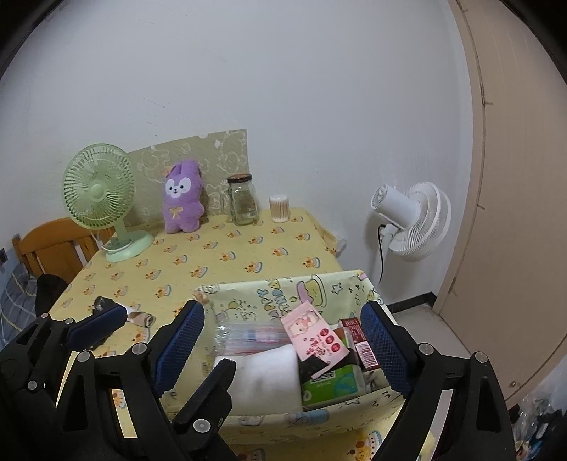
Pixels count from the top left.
the fabric basket at (248, 294) → the yellow bench at (220, 262) length - 0.24 metres
3D distance between the point at (312, 229) and the pink packet at (317, 337) - 0.41 metres
lens-to-pink packet at (317, 337) distance - 0.19 metres
the point at (408, 357) range from camera - 0.07 metres
camera-to-yellow bench at (220, 262) distance - 0.46 metres
